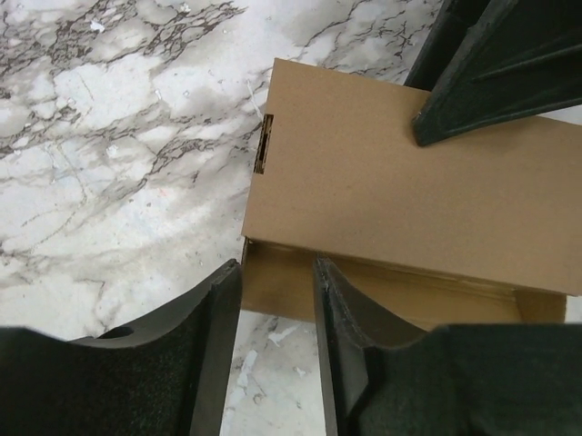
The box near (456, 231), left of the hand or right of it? Right, I think.
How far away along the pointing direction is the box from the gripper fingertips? Still 2.8 cm.
